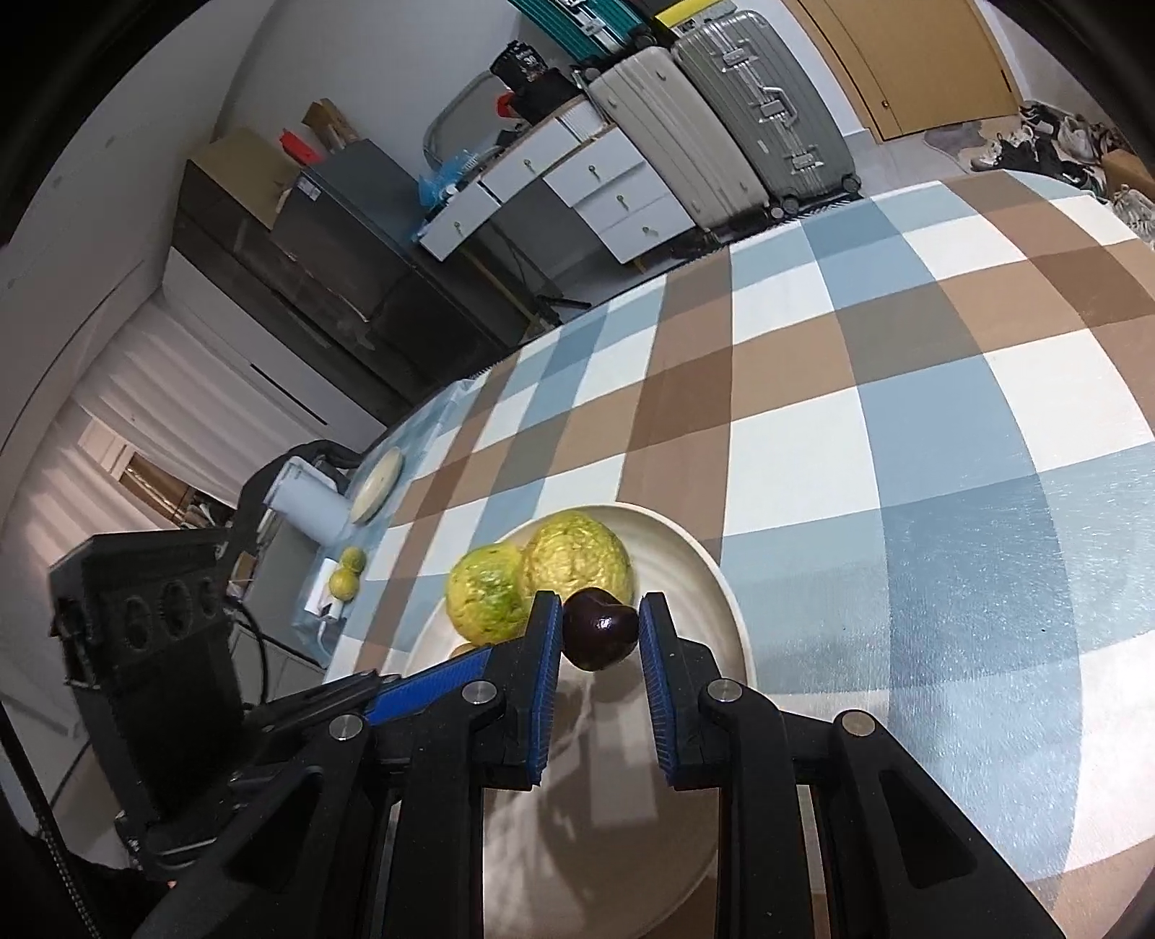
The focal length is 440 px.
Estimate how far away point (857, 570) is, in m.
0.131
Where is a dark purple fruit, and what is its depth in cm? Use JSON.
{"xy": [598, 630], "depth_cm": 12.7}
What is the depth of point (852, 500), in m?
0.146
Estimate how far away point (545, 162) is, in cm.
124.6
